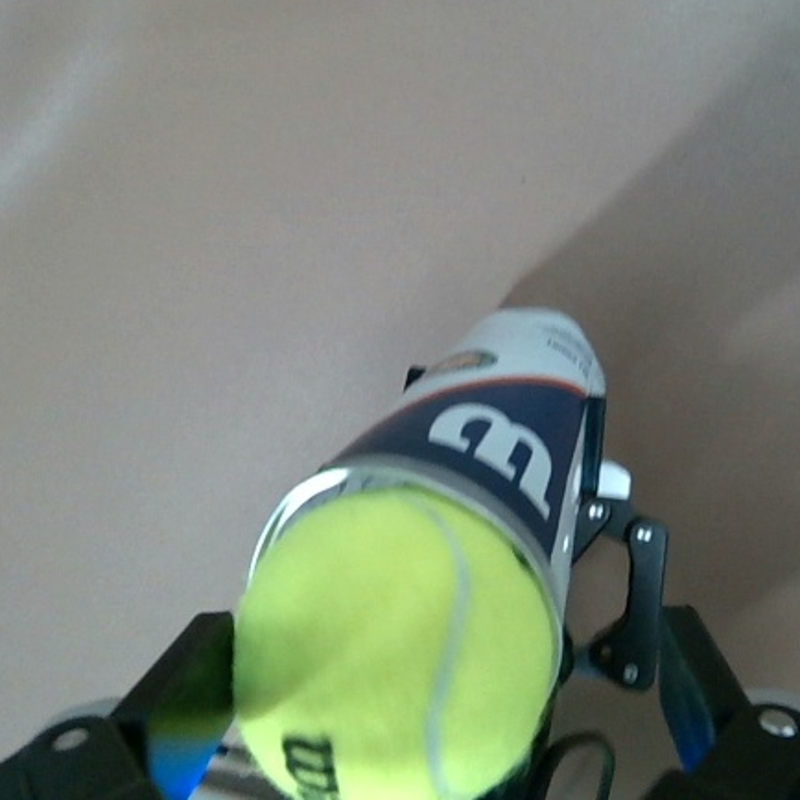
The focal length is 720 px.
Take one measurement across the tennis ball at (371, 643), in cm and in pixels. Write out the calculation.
Real size ≈ 6.1 cm
Endpoints: (235, 643), (555, 643)
Size in pixels = 555 − 235 = 320 px
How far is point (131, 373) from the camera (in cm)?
40.4
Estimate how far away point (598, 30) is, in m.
0.307
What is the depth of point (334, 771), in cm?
12.2
